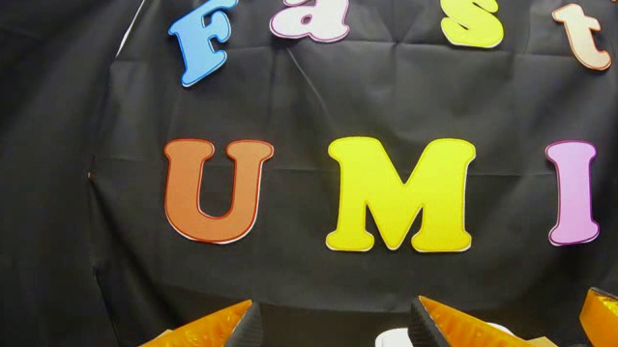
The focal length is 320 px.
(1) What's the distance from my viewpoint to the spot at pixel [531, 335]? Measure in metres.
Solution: Approx. 0.499 m
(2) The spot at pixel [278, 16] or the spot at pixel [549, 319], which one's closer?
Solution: The spot at pixel [549, 319]
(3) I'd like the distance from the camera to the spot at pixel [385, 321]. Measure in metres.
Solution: Approx. 0.574 m
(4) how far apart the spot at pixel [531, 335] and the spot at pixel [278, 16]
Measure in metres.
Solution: Approx. 1.169 m
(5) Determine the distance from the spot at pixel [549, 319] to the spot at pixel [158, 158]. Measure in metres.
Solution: Approx. 1.080 m
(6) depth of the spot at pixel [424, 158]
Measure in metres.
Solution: Approx. 0.611 m
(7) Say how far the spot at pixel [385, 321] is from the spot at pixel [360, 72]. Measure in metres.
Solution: Approx. 0.647 m
